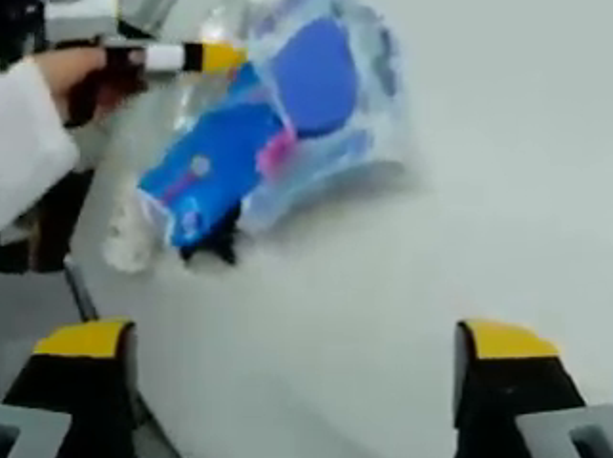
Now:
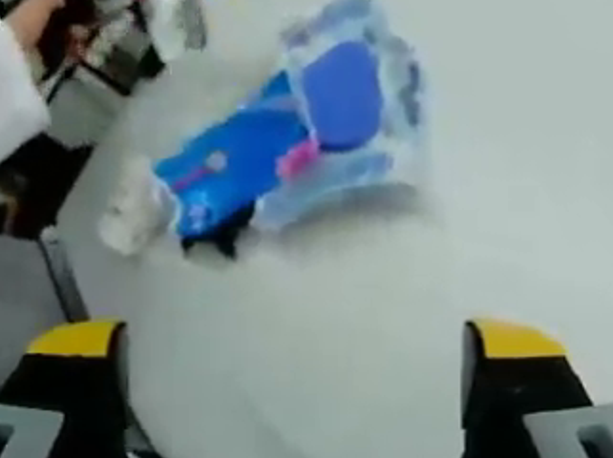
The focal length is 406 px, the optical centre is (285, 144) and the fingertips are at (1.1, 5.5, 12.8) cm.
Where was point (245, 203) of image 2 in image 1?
[232, 204]
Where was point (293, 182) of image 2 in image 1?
[275, 175]
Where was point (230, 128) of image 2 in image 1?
[206, 130]
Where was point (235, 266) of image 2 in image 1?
[234, 269]
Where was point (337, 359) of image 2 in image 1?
[342, 352]
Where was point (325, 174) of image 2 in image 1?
[306, 162]
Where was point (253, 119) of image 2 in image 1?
[228, 116]
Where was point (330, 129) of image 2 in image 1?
[306, 115]
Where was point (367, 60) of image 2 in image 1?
[337, 35]
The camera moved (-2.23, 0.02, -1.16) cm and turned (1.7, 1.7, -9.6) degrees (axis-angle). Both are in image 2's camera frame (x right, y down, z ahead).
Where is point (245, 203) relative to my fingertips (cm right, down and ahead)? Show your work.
Same point in image 1: (232, 204)
Lens distortion: small
Corrected for the turn = (232, 204) rotated by (-1.7, -1.7, 9.6) degrees = (209, 206)
Shift in x = 209 - 245 = -36 px
Pixels from centre = 209 - 285 = -76 px
Depth = (focal length × move right - pixels from centre × move ahead) / shift = (406 × (-2.23) - (-76) × (-1.16)) / (-36) = (-905.38 - 88.16) / (-36) = -993.54 / (-36) = 27.6 cm
Right of the camera = (x - centre x) × depth / focal length = (245 - 285) × 27.6 / 406 = -2.7 cm
Down from the camera = (y - centre y) × depth / focal length = (203 - 144) × 27.6 / 406 = 4.0 cm
From the fingertips = (right, down, depth) - fingertips = (-2.7, 4.0, 27.6) - (1.1, 5.5, 12.8) = (-3.8, -1.5, 14.8) cm
Between the fingers? no
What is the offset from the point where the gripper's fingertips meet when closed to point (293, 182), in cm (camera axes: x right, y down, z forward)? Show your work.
Same point in image 1: (275, 175)
Lens distortion: small
Corrected for the turn = (275, 175) rotated by (-1.7, -1.7, 9.6) degrees = (257, 184)
Shift in x = 257 - 293 = -36 px
Pixels from centre = 257 - 285 = -28 px
Depth = (focal length × move right - pixels from centre × move ahead) / shift = (406 × (-2.23) - (-28) × (-1.16)) / (-36) = (-905.38 - 32.48) / (-36) = -937.86 / (-36) = 26.1 cm
Right of the camera = (x - centre x) × depth / focal length = (293 - 285) × 26.1 / 406 = 0.5 cm
Down from the camera = (y - centre y) × depth / focal length = (182 - 144) × 26.1 / 406 = 2.4 cm
From the fingertips = (right, down, depth) - fingertips = (0.5, 2.4, 26.1) - (1.1, 5.5, 12.8) = (-0.6, -3.1, 13.3) cm
Between the fingers? no
